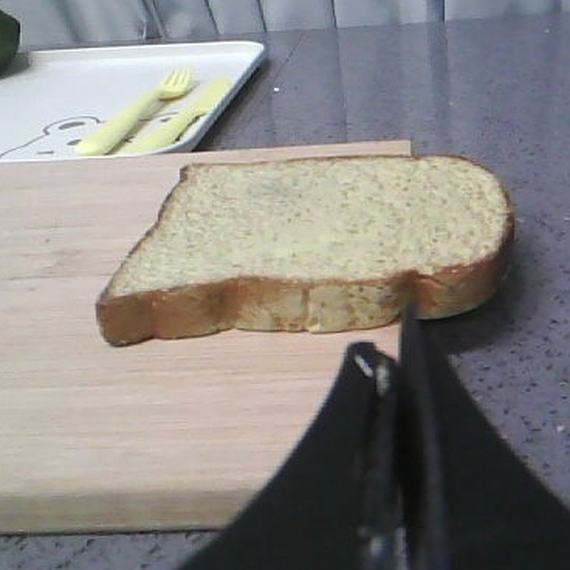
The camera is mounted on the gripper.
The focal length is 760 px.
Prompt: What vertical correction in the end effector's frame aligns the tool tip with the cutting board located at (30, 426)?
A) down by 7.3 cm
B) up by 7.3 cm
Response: A)

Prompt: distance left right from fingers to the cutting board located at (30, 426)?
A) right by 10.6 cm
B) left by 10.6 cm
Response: B)

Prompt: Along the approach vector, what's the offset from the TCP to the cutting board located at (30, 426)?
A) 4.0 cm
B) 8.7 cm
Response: B)

